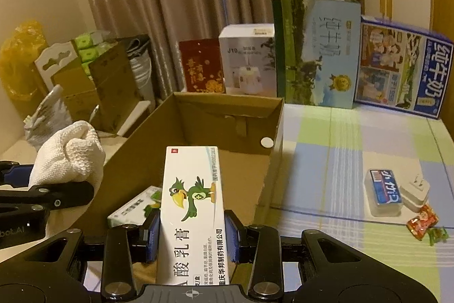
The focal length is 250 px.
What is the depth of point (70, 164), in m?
0.161
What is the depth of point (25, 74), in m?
1.180
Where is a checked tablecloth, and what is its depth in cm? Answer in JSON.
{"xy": [344, 157], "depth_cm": 43.9}
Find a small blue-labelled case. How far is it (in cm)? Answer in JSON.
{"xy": [383, 191], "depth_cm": 32.3}
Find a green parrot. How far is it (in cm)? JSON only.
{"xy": [193, 208], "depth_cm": 13.4}
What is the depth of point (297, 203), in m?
0.389
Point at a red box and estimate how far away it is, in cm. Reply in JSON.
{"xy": [201, 66], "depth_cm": 63.9}
